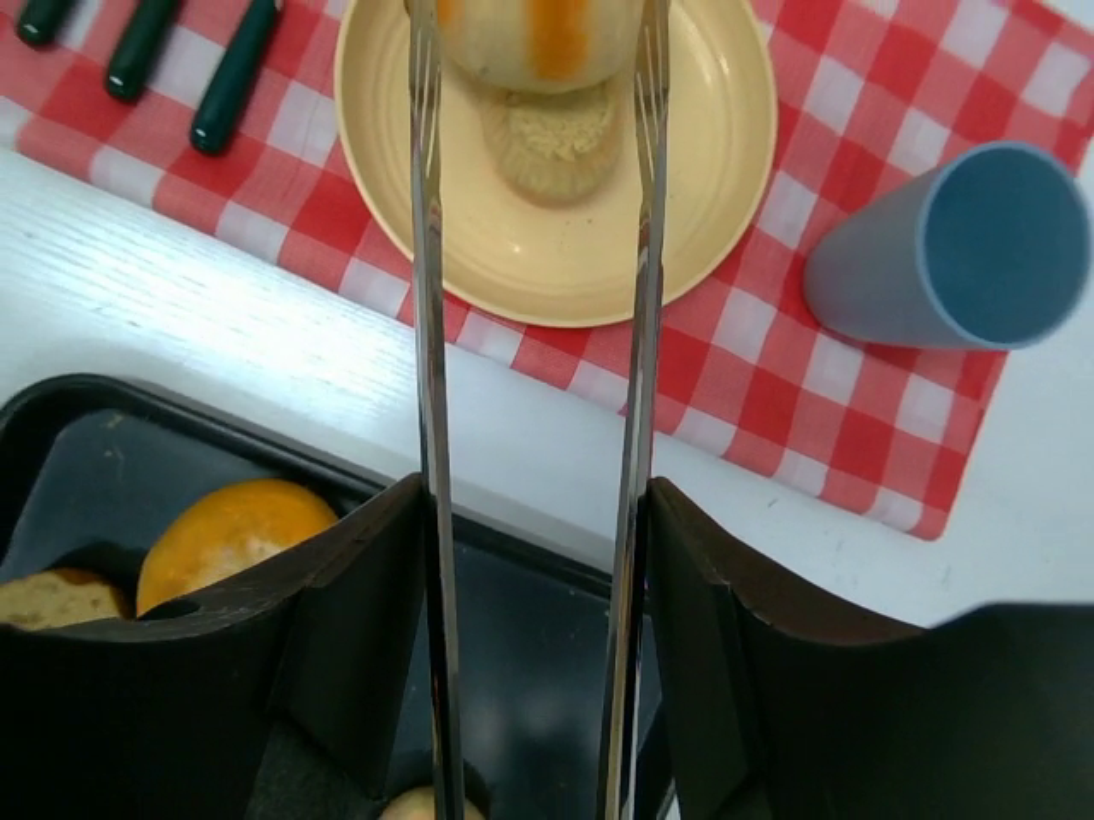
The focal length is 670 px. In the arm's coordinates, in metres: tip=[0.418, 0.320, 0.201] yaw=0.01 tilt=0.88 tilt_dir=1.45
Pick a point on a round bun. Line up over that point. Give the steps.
Round bun: pixel (245, 521)
Spot straight below the gripper: (494, 445)
Offset right in the picture ≈ -0.104 m
Offset up in the picture ≈ -0.029 m
Picture right, in the arm's axes = (cos(yaw), sin(yaw)) = (cos(0.01), sin(0.01)) = (1.000, 0.010)
Picture up, in the arm's axes = (-sin(yaw), cos(yaw)) = (-0.010, 1.000)
Move = offset right × picture right + offset up × picture up = -0.104 × (1.000, 0.010) + (-0.029) × (-0.010, 1.000) = (-0.104, -0.030) m
Goal = tip + move = (0.418, 0.320) + (-0.104, -0.030) = (0.314, 0.290) m
Length of the move = √((-0.104)² + (-0.030)²) = 0.108 m
Lined up before moving (within 0.02 m)? 0.108 ≥ 0.02, so no
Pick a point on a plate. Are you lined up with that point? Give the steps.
Plate: pixel (530, 263)
Spot straight below the gripper: (494, 445)
Offset right in the picture ≈ 0.016 m
Offset up in the picture ≈ 0.086 m
Picture right, in the arm's axes = (cos(yaw), sin(yaw)) = (cos(0.01), sin(0.01)) = (1.000, 0.010)
Picture up, in the arm's axes = (-sin(yaw), cos(yaw)) = (-0.010, 1.000)
Move = offset right × picture right + offset up × picture up = 0.016 × (1.000, 0.010) + 0.086 × (-0.010, 1.000) = (0.015, 0.086) m
Goal = tip + move = (0.418, 0.320) + (0.015, 0.086) = (0.433, 0.406) m
Length of the move = √(0.015² + 0.086²) = 0.087 m
Lined up (within 0.02 m)? 0.087 ≥ 0.02, so no
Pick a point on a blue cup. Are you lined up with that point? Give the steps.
Blue cup: pixel (970, 257)
Spot straight below the gripper: (494, 445)
Offset right in the picture ≈ 0.210 m
Offset up in the picture ≈ 0.087 m
Picture right, in the arm's axes = (cos(yaw), sin(yaw)) = (cos(0.01), sin(0.01)) = (1.000, 0.010)
Picture up, in the arm's axes = (-sin(yaw), cos(yaw)) = (-0.010, 1.000)
Move = offset right × picture right + offset up × picture up = 0.210 × (1.000, 0.010) + 0.087 × (-0.010, 1.000) = (0.209, 0.089) m
Goal = tip + move = (0.418, 0.320) + (0.209, 0.089) = (0.627, 0.409) m
Length of the move = √(0.209² + 0.089²) = 0.227 m
Lined up (within 0.02 m)? 0.227 ≥ 0.02, so no
